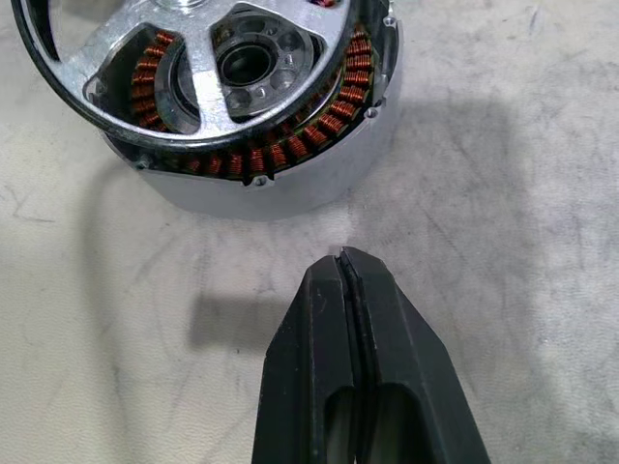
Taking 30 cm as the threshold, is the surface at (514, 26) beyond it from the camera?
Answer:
no
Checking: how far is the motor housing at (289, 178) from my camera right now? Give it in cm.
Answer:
Somewhere near 10.9 cm.
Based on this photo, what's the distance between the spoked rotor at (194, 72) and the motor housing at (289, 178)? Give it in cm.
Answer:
That's roughly 3.9 cm.
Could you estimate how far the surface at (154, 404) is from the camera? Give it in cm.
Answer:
I'd estimate 11.8 cm.
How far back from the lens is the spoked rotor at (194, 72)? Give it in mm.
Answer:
The depth is 104 mm.
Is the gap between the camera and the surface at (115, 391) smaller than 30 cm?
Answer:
yes
